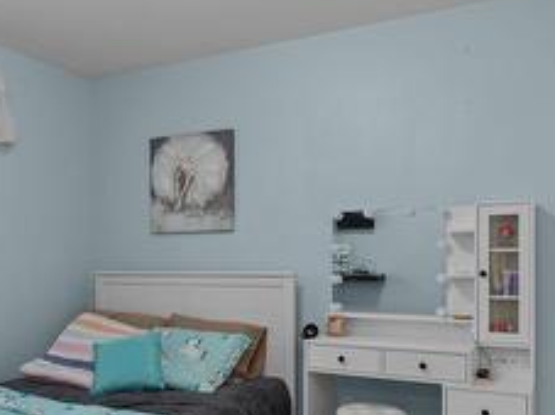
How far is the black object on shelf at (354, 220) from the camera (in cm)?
345.5
